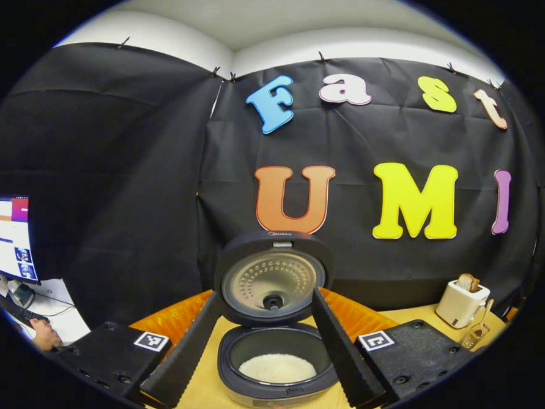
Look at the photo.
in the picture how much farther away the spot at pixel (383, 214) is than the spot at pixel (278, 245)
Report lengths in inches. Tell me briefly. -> My estimate is 11.6in.
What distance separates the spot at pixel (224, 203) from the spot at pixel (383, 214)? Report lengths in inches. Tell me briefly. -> It's about 23.6in.
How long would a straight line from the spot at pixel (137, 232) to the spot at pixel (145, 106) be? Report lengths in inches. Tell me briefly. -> Straight line: 23.9in.
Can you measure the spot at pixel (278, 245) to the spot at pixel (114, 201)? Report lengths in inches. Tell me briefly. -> Approximately 27.2in.
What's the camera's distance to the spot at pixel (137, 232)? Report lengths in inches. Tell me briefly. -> It's roughly 24.8in from the lens.
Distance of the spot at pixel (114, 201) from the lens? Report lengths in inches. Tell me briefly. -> The depth is 22.4in.
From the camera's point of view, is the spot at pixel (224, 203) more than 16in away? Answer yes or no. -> Yes.
